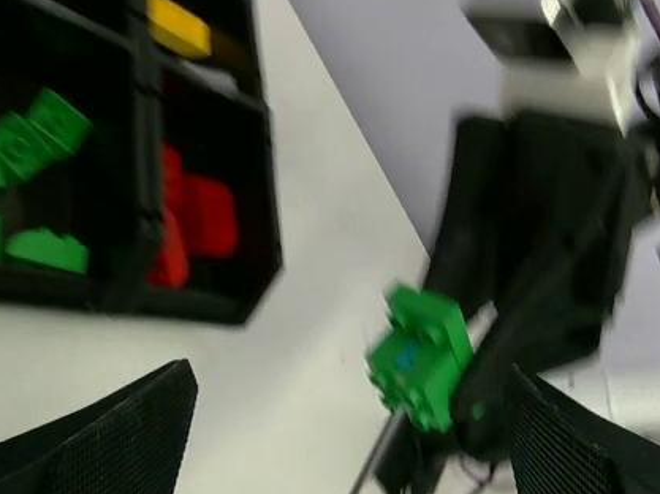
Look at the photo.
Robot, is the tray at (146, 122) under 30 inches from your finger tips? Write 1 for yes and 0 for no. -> 1
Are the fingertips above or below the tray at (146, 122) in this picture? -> below
